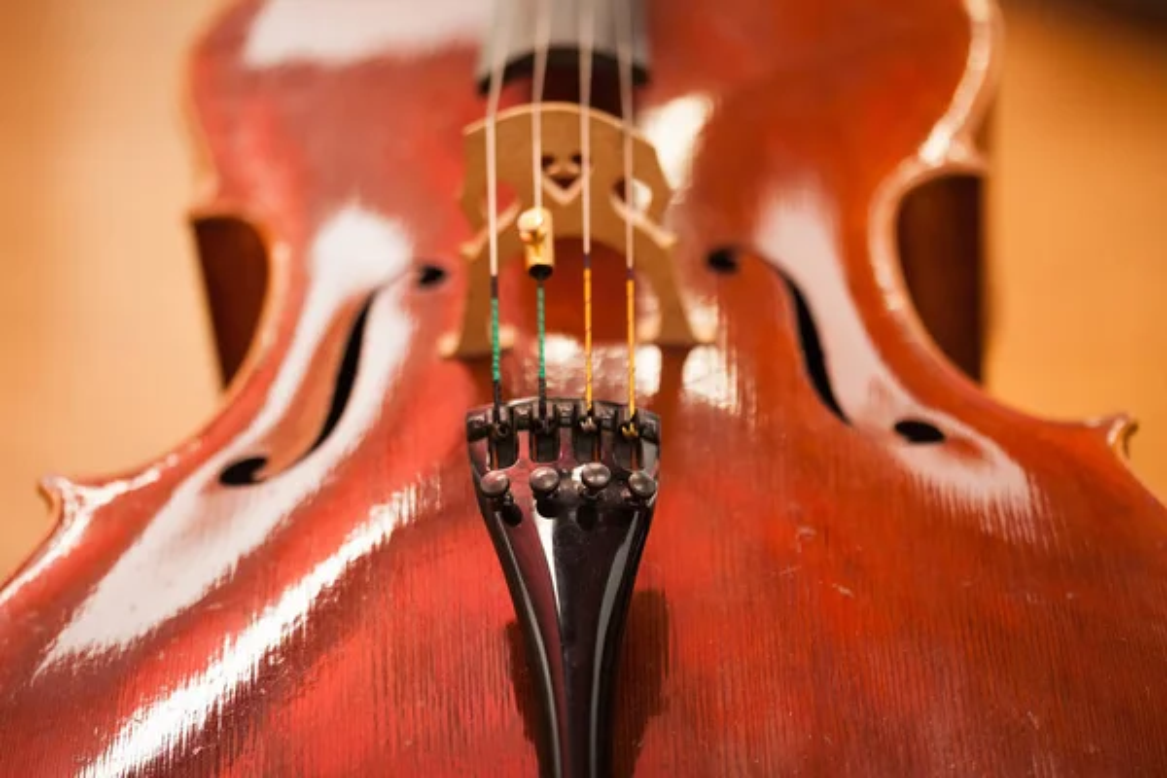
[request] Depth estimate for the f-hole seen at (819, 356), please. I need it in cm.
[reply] 56.9
